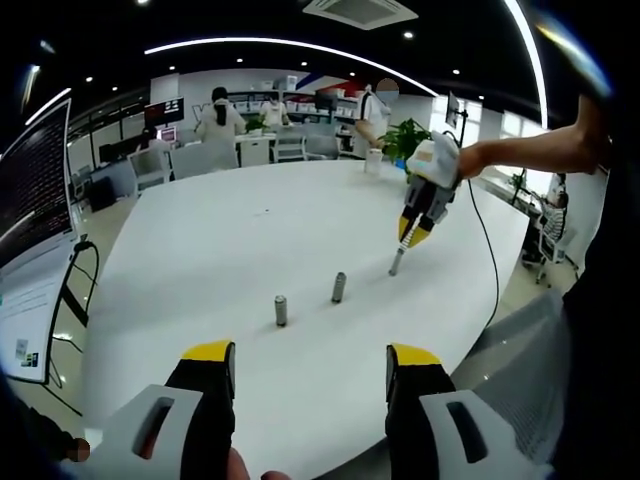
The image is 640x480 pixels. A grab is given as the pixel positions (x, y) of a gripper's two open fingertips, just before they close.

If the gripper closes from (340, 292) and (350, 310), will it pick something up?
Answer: No

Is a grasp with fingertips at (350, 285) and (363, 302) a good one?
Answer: No

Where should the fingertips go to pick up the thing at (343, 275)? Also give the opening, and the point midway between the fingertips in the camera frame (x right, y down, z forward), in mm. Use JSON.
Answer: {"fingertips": [[326, 296], [349, 282]], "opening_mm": 51, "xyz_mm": [37, 62, 323]}

